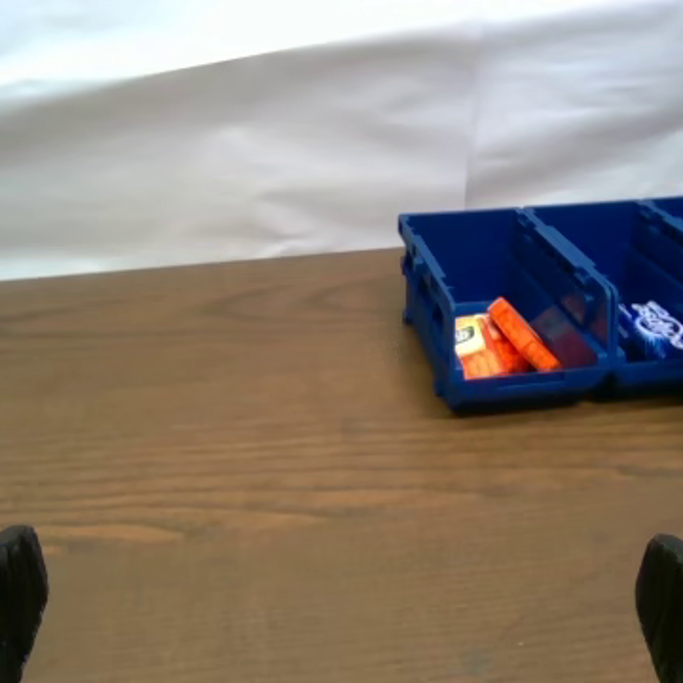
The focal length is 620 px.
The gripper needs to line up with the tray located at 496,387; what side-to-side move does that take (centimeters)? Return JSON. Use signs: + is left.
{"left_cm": -8.5}
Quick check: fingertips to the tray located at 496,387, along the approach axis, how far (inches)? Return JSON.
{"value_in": 10.1}
